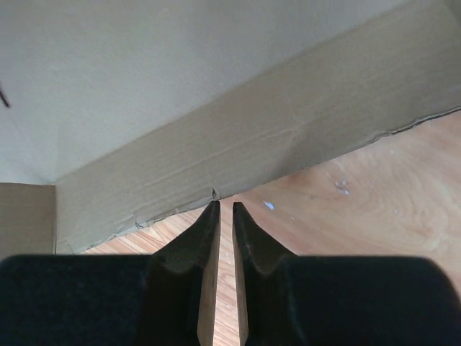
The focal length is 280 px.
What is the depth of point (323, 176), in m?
0.16
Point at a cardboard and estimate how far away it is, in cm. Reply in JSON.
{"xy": [386, 76], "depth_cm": 13.9}
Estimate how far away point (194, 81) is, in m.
0.17
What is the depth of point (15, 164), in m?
0.20
